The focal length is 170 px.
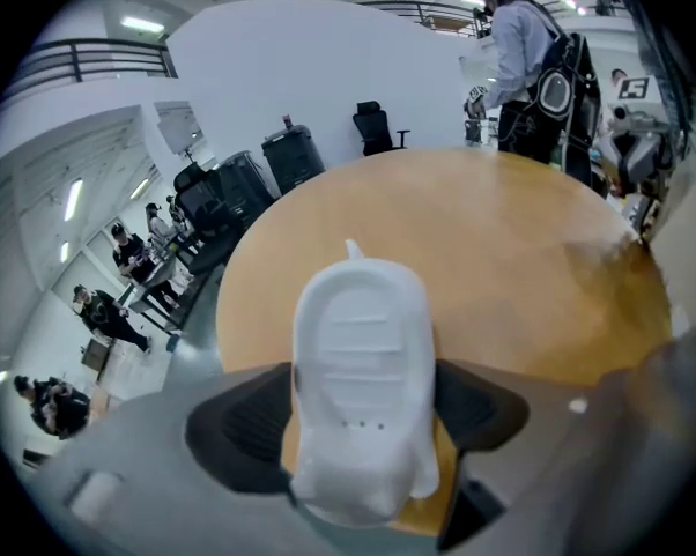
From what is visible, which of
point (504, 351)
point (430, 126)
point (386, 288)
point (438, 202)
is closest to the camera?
point (386, 288)

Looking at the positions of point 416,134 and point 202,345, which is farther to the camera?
point 416,134

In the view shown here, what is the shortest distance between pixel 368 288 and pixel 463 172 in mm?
430

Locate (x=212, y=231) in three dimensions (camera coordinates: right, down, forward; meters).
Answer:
(-1.304, -0.443, 1.417)

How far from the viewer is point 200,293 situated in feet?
5.508

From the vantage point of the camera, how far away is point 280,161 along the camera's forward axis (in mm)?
1752

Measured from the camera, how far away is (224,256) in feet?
3.968

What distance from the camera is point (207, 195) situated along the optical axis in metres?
1.248

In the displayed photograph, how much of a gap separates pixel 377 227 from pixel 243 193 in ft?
7.557

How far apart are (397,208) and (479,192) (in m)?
0.161

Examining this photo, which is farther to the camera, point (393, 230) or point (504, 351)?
point (393, 230)

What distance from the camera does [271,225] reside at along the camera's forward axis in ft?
1.228

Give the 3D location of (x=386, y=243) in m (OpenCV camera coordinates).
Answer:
(0.051, -0.046, 0.223)

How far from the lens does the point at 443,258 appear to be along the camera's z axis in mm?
180

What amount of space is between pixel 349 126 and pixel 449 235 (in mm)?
2571

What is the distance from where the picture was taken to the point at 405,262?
0.627ft

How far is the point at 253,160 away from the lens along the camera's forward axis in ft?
6.768

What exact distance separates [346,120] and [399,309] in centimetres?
271.6

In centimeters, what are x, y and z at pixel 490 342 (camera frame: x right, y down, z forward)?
(11.2, 5.1, 10.9)

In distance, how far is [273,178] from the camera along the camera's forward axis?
2119 mm

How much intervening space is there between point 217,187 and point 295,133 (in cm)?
102.4

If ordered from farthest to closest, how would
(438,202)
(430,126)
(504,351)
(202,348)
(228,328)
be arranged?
(430,126), (202,348), (438,202), (228,328), (504,351)

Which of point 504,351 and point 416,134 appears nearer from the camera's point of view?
point 504,351
